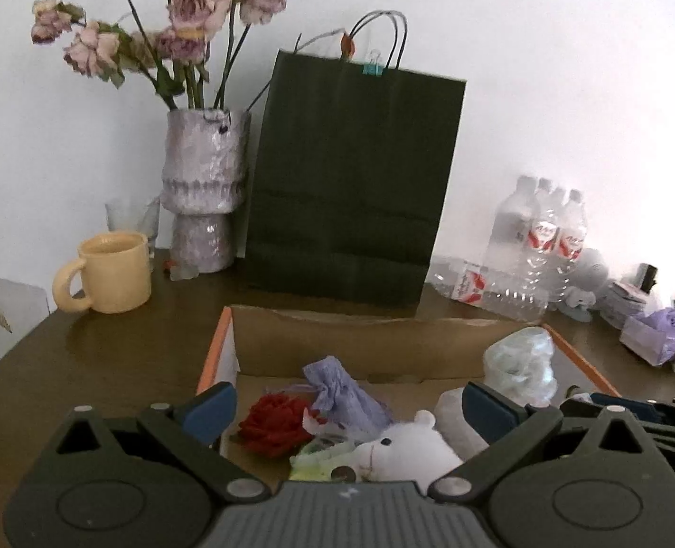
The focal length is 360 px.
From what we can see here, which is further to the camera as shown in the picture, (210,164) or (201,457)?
(210,164)

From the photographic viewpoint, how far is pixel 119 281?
366mm

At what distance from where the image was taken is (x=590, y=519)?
3.7 centimetres

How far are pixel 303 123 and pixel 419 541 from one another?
0.457m

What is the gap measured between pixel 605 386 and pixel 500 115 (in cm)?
45.6

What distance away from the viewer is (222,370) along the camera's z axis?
244mm

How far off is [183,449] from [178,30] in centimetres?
40.9

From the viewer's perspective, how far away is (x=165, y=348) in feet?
1.100

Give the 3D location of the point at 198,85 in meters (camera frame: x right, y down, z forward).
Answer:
(-0.183, -0.249, 0.392)

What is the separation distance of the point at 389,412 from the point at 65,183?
2.466 ft

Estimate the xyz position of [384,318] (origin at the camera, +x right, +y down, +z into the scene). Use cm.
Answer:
(4.2, 4.0, 31.4)

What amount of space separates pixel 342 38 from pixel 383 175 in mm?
236

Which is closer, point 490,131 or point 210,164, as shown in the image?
point 210,164

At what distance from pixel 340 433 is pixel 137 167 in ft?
1.933

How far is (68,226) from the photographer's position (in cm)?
60.4

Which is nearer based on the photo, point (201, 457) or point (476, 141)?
point (201, 457)

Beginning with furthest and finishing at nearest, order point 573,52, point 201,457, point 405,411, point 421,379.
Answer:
point 573,52
point 421,379
point 405,411
point 201,457

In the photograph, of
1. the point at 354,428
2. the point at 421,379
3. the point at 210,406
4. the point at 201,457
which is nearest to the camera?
the point at 201,457

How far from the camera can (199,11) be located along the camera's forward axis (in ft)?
0.942

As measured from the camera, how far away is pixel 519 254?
0.571 metres

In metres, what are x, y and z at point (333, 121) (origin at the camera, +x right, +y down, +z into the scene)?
(-0.006, -0.199, 0.429)

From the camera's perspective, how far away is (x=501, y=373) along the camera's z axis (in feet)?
0.776

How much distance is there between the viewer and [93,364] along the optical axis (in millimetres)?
287
